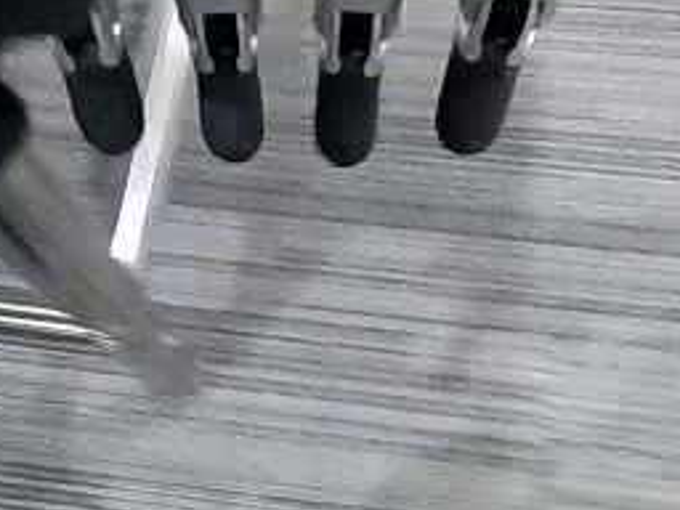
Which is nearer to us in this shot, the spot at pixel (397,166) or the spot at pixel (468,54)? The spot at pixel (468,54).
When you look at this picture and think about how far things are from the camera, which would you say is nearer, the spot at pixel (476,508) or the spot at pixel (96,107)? The spot at pixel (96,107).
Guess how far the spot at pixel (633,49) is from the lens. 0.656 m.
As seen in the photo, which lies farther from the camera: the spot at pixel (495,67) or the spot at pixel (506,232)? The spot at pixel (506,232).
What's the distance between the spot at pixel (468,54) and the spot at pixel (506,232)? 0.453 m.
